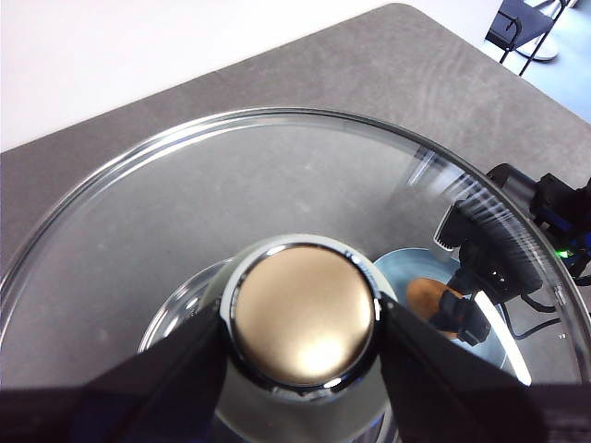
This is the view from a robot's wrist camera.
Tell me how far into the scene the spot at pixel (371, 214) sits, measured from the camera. approx. 55.9 cm
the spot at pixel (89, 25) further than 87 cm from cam no
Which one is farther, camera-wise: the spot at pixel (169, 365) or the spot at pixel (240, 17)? the spot at pixel (240, 17)
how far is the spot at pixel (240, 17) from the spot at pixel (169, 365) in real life approx. 79.5 cm
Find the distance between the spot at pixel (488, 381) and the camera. approx. 8.0 cm
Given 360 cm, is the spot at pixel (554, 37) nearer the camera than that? yes
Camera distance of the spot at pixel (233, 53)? approx. 81.4 cm
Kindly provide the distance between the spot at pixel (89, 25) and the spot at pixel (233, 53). approx. 27.9 cm
